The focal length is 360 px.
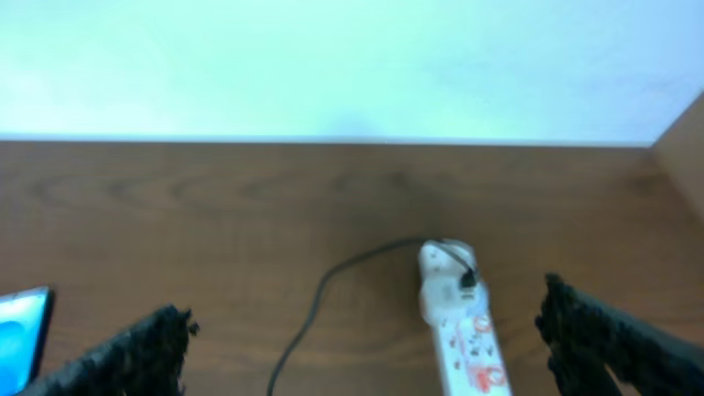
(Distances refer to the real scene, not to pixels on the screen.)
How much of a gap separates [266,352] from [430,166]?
1.197ft

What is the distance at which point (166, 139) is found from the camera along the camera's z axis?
1.925 feet

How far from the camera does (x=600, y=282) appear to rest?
470mm

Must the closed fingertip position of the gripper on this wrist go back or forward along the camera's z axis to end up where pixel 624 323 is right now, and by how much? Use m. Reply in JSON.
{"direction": "back", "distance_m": 0.025}

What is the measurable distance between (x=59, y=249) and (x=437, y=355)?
49.4 centimetres

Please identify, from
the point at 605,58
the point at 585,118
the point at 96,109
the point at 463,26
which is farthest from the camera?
the point at 585,118

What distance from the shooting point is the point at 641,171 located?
596 mm

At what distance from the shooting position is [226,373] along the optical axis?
384 mm

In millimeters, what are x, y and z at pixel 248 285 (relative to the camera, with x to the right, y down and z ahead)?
(-126, 111, 445)

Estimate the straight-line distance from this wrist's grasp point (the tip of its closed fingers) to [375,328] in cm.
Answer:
34.9

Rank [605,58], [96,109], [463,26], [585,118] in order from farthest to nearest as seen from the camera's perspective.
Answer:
1. [585,118]
2. [96,109]
3. [605,58]
4. [463,26]

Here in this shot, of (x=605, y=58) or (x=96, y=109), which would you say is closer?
(x=605, y=58)

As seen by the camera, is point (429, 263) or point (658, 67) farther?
point (658, 67)

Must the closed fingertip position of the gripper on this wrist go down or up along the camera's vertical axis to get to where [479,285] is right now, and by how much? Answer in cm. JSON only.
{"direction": "down", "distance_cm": 6.6}

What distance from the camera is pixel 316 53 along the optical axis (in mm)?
475

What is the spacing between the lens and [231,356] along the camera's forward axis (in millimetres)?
394

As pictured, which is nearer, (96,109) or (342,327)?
(342,327)

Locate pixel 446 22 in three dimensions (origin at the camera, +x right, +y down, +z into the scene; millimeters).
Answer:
(122, -218, 445)

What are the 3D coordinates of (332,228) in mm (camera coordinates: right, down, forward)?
(-22, 45, 501)

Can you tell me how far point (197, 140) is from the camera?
0.590 meters

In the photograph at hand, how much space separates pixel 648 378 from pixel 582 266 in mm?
505

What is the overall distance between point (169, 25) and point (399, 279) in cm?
43.0

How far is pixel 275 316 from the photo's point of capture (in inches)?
16.66

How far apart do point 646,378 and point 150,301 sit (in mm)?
475

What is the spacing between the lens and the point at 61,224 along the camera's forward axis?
48.2 centimetres

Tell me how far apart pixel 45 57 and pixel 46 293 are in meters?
0.306

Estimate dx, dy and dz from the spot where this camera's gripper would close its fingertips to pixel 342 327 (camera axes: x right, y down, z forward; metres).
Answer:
(-0.007, 0.119, 0.325)
